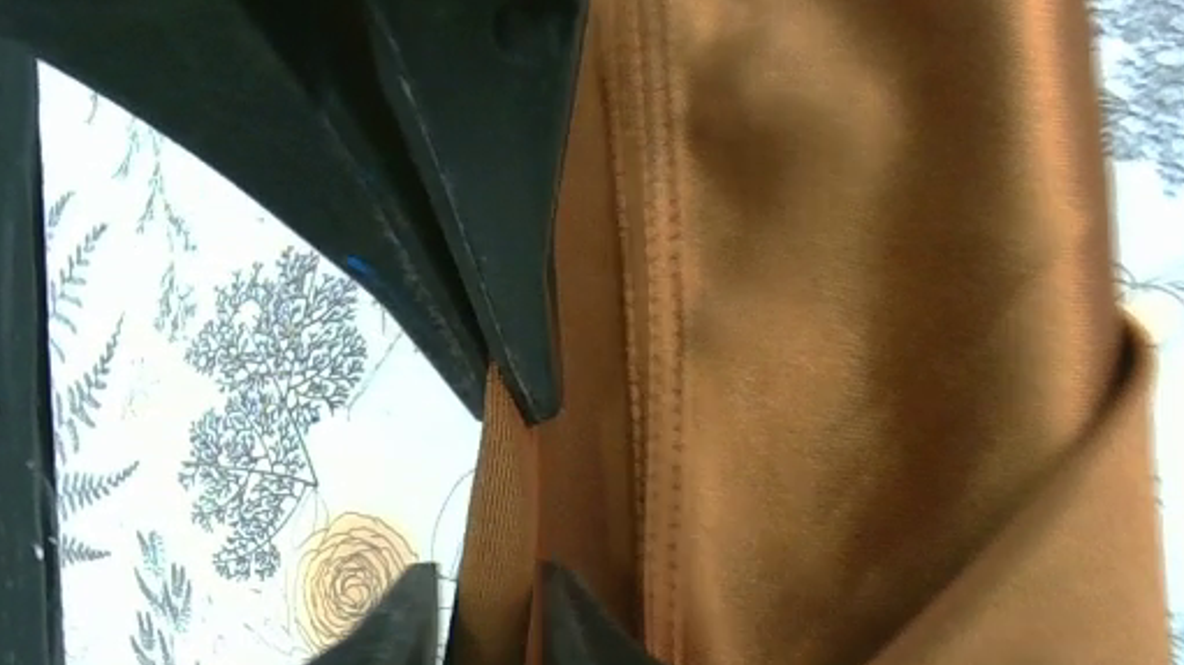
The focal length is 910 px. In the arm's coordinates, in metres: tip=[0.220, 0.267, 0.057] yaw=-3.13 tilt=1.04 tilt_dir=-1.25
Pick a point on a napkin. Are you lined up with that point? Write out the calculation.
Napkin: at (844, 320)
Where the gripper would land if it went straight down: (488, 585)
Gap right in the picture ≈ 0.053 m
Gap up in the picture ≈ 0.046 m
Picture right, in the arm's axes = (cos(yaw), sin(yaw)) = (cos(-3.13), sin(-3.13)) = (-1.000, -0.012)
Picture up, in the arm's axes = (-sin(yaw), cos(yaw)) = (0.012, -1.000)
Move = gap right · picture right + gap up · picture up = 0.053 · (-1.000, -0.012) + 0.046 · (0.012, -1.000) = (-0.052, -0.047) m
Goal = tip + move = (0.220, 0.267) + (-0.052, -0.047) = (0.168, 0.220) m
Distance to move = √((-0.052)² + (-0.047)²) = 0.070 m
Lined up (within 0.02 m)? 0.070 ≥ 0.02, so no
